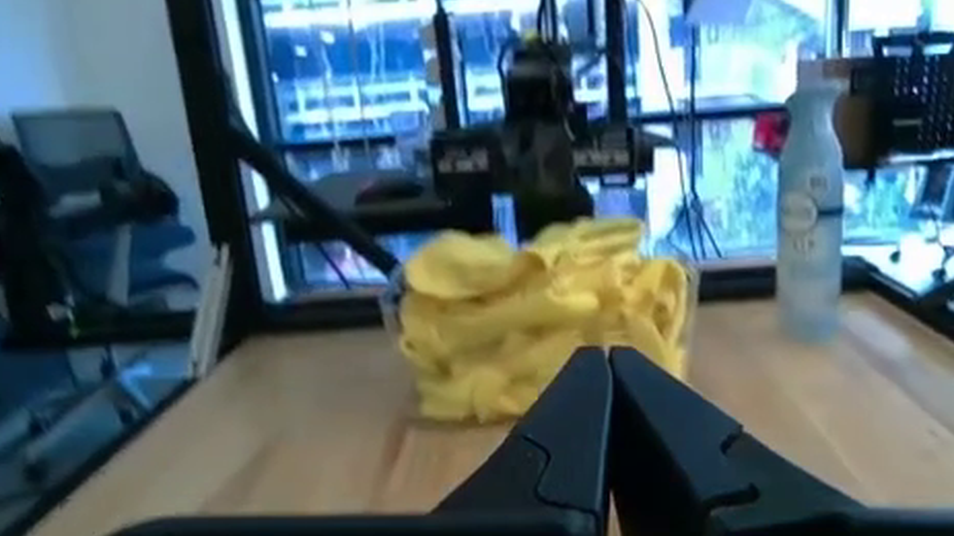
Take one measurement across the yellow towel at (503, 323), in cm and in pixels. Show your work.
Real size: about 23.4 cm
Endpoints: (401, 333), (688, 307)
Size in pixels = sqrt((688 - 401)^2 + (333 - 307)^2) = 288 px
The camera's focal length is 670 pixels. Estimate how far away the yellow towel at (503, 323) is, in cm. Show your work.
Depth = focal length * real size / size in pixels = 670 * 23.4 / 288 = 54.4 cm
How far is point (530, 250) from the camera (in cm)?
50.6
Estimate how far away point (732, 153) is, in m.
3.726
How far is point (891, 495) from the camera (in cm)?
41.2
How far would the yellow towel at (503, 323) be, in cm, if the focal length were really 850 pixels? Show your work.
Depth = focal length * real size / size in pixels = 850 * 23.4 / 288 = 69.1 cm
